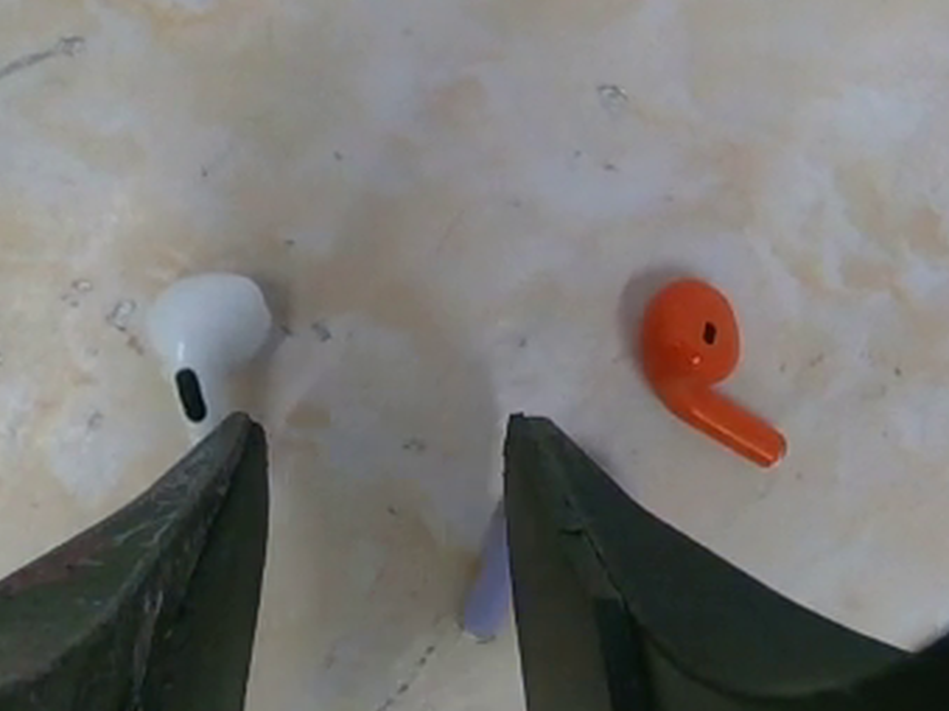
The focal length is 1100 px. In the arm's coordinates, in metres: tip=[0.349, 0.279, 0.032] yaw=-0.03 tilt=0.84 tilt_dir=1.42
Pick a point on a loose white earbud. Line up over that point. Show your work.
Loose white earbud: at (202, 342)
Going straight down, the gripper lands at: (380, 419)
Gap right in the picture: about -0.026 m
Gap up in the picture: about 0.012 m
Picture right, in the arm's axes = (cos(yaw), sin(yaw)) = (cos(-0.03), sin(-0.03)) = (1.000, -0.030)
Picture up, in the arm's axes = (-sin(yaw), cos(yaw)) = (0.030, 1.000)
Move = gap right * picture right + gap up * picture up = -0.026 * (1.000, -0.030) + 0.012 * (0.030, 1.000) = (-0.026, 0.013) m
Goal = tip + move = (0.349, 0.279) + (-0.026, 0.013) = (0.323, 0.292) m
Length of the move = sqrt((-0.026)^2 + 0.013^2) = 0.029 m
Lined up before the move (within 0.02 m)? 0.029 >= 0.02, so no
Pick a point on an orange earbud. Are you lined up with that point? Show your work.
Orange earbud: at (698, 359)
Going straight down, the gripper lands at: (380, 419)
Gap right in the picture: about 0.044 m
Gap up in the picture: about 0.010 m
Picture right, in the arm's axes = (cos(yaw), sin(yaw)) = (cos(-0.03), sin(-0.03)) = (1.000, -0.030)
Picture up, in the arm's axes = (-sin(yaw), cos(yaw)) = (0.030, 1.000)
Move = gap right * picture right + gap up * picture up = 0.044 * (1.000, -0.030) + 0.010 * (0.030, 1.000) = (0.044, 0.009) m
Goal = tip + move = (0.349, 0.279) + (0.044, 0.009) = (0.393, 0.288) m
Length of the move = sqrt(0.044^2 + 0.009^2) = 0.045 m
Lined up (within 0.02 m)? 0.045 >= 0.02, so no
